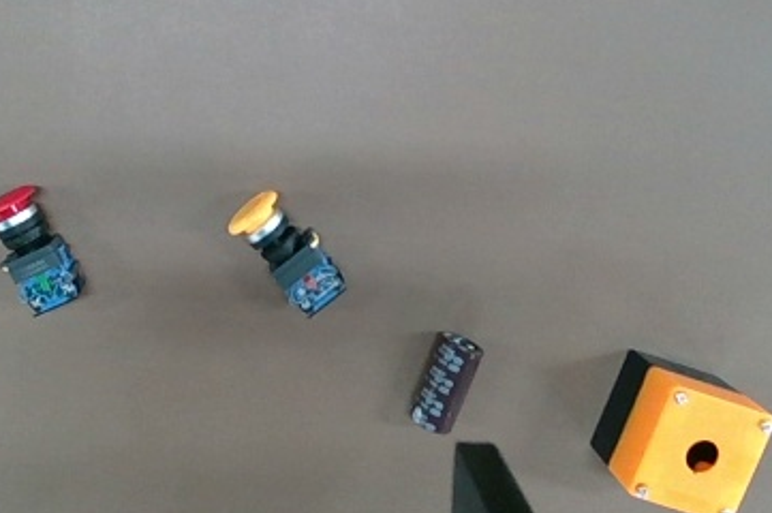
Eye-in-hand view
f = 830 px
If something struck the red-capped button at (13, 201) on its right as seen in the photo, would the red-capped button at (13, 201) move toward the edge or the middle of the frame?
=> the edge
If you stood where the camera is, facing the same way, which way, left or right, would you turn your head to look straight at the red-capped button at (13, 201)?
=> left
